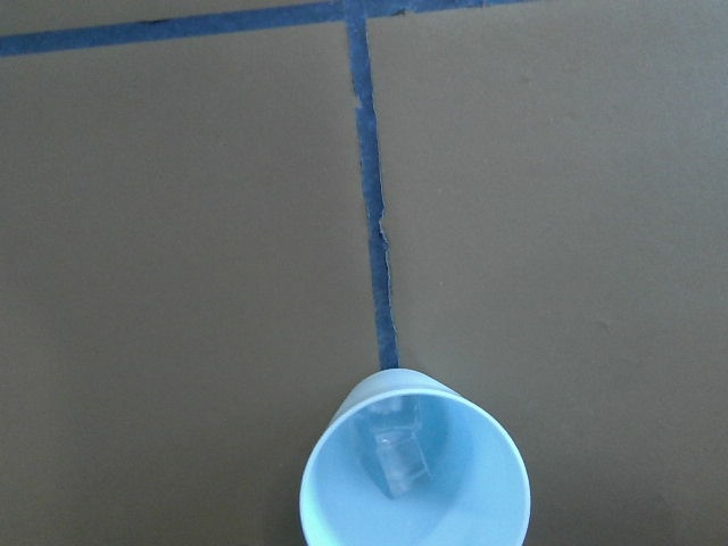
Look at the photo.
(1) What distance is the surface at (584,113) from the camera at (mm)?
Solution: Somewhere near 255 millimetres.
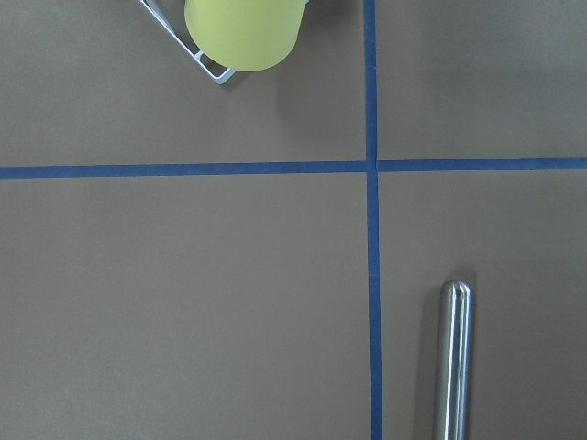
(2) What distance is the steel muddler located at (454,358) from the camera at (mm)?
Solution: Somewhere near 348 millimetres.
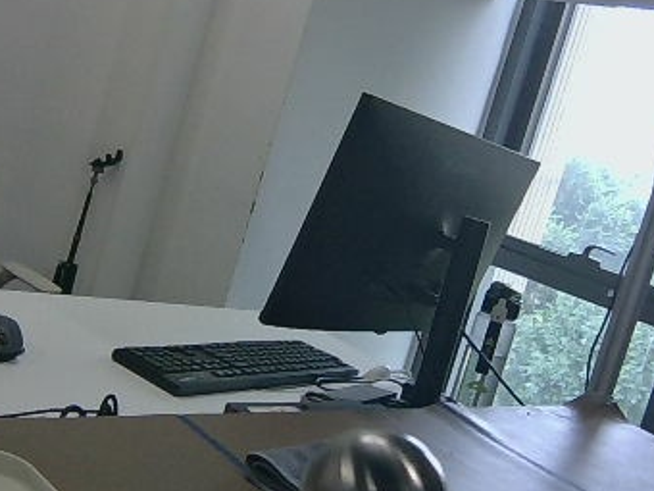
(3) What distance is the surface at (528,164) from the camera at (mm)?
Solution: Somewhere near 1463 millimetres.
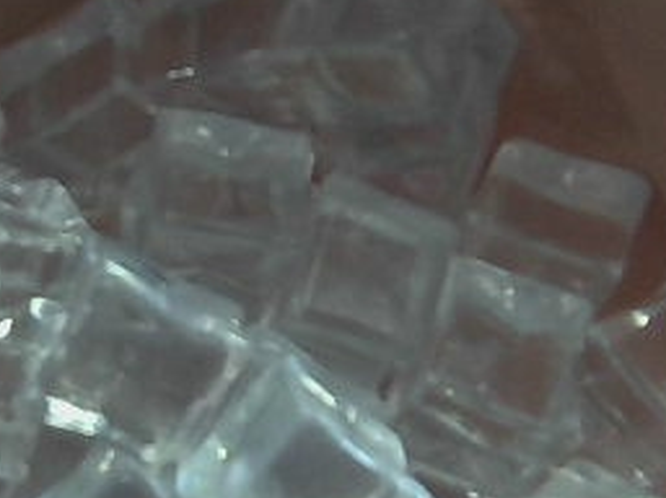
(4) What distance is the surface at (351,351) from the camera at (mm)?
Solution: Somewhere near 165 millimetres.
